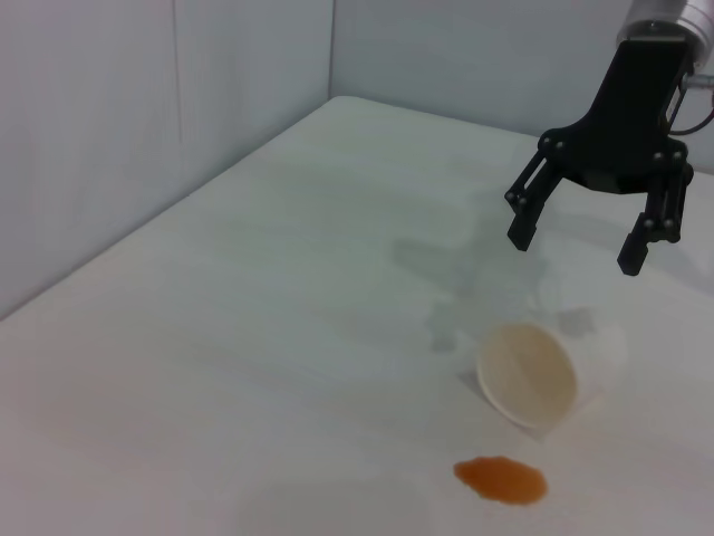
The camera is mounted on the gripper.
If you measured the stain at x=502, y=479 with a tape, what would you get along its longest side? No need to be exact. 5 cm.
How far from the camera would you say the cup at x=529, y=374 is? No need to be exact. 45 cm.
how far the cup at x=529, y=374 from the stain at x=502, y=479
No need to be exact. 8 cm.
